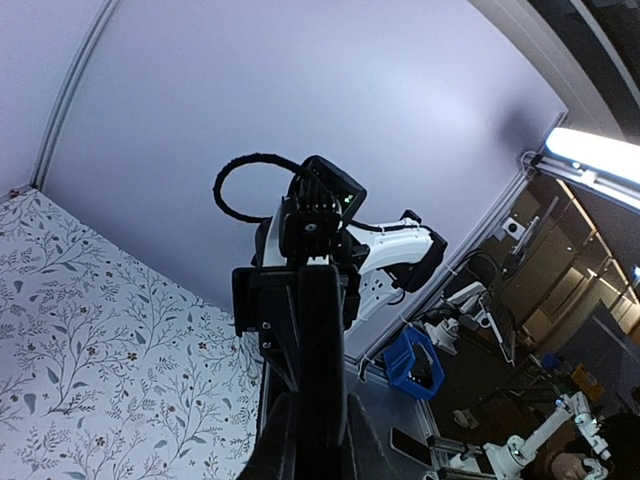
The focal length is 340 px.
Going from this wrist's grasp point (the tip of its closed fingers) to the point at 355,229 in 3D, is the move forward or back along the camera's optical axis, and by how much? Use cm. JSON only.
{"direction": "forward", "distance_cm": 34.5}

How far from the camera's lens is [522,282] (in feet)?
12.916

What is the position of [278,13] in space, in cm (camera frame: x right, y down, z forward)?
(-7.9, -45.6, 59.7)

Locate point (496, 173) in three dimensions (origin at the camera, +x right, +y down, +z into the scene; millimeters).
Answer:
(438, -151, 745)

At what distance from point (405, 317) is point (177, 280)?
0.600 m

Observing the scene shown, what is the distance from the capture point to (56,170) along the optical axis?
26.86 inches

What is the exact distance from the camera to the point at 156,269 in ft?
2.595

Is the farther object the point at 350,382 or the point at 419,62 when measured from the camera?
the point at 350,382

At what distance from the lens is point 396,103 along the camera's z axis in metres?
0.679

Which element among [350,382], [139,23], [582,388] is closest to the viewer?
[139,23]

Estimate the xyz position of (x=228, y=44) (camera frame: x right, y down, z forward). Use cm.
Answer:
(-18.3, -39.6, 61.6)

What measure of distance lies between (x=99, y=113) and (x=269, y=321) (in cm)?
71.3

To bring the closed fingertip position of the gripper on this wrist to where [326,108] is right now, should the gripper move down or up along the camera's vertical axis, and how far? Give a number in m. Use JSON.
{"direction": "up", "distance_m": 0.316}

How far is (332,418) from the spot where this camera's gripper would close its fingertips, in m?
0.025

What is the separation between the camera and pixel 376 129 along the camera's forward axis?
698 millimetres

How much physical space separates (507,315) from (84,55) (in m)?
1.285

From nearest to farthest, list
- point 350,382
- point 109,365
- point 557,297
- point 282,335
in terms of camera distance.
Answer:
1. point 282,335
2. point 109,365
3. point 350,382
4. point 557,297

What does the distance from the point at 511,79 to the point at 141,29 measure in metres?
0.852

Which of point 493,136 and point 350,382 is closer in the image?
point 493,136

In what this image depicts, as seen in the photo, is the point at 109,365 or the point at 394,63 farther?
the point at 394,63

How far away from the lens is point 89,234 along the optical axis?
26.44 inches

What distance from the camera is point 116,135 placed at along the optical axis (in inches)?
26.26

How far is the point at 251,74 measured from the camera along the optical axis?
0.643m

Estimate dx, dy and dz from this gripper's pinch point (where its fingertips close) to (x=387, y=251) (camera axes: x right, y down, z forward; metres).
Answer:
(0.096, -0.030, 0.366)

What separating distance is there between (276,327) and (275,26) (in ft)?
2.056

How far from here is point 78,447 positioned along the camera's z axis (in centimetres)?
31.8

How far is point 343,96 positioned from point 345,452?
0.695 meters
